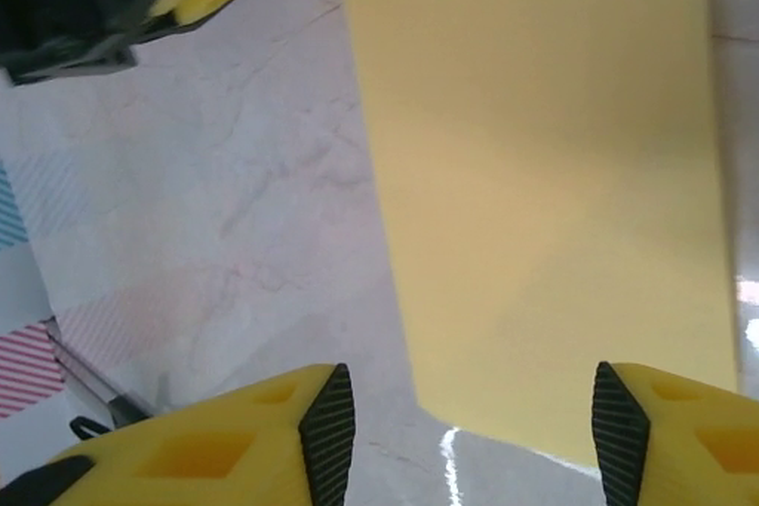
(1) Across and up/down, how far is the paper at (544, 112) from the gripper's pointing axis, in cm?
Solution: right: 1.7 cm, then up: 2.6 cm
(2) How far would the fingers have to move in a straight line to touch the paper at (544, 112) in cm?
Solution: around 6.5 cm
